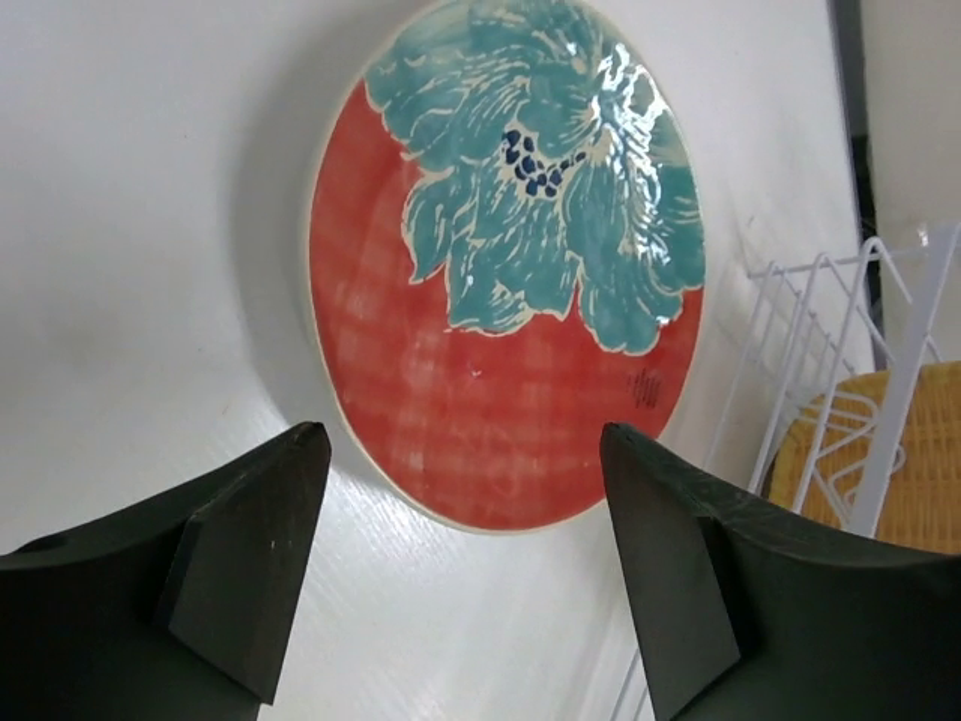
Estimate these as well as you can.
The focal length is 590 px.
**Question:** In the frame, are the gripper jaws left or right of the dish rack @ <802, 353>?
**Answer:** left

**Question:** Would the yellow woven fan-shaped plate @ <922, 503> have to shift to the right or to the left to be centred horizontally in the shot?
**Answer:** left

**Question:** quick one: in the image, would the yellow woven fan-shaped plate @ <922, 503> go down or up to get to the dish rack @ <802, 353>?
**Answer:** up

